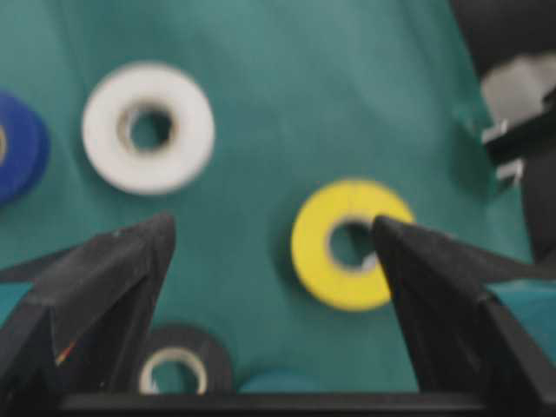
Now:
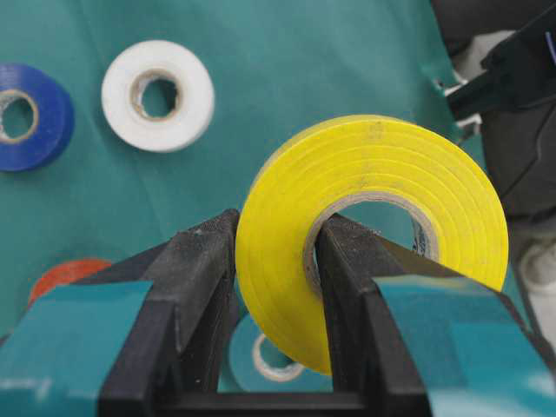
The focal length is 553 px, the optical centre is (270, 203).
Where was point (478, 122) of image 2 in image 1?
[518, 175]
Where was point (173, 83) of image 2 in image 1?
[167, 116]
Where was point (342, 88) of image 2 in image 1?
[361, 130]
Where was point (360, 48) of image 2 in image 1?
[383, 86]
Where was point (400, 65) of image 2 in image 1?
[428, 107]
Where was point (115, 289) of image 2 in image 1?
on the gripper
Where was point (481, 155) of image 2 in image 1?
[519, 211]
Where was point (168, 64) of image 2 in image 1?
[162, 94]
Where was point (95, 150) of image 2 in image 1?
[71, 188]
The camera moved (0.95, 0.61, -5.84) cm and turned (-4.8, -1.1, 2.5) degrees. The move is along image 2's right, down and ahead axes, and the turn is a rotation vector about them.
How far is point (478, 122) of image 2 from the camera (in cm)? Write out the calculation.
Match in image 1: (518, 175)
Lens distortion: small
With the camera's turn undone = (518, 175) rotated by (4.8, 1.1, -2.5) degrees = (531, 117)
Shift in x = 531 - 478 = 53 px
Pixels from centre = 531 - 270 = 261 px
Depth = (focal length · move right - pixels from centre · move ahead) / shift = (553 · 0.95 - 261 · (-5.84)) / 53 = (525.35 - (-1524.24)) / 53 = 2049.59 / 53 = 38.7 cm
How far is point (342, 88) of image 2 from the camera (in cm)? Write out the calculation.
Match in image 1: (361, 130)
Lens distortion: small
With the camera's turn undone = (361, 130) rotated by (4.8, 1.1, -2.5) degrees = (369, 78)
Shift in x = 369 - 342 = 27 px
Pixels from centre = 369 - 270 = 99 px
Depth = (focal length · move right - pixels from centre · move ahead) / shift = (553 · 0.95 - 99 · (-5.84)) / 27 = (525.35 - (-578.16)) / 27 = 1103.51 / 27 = 40.9 cm
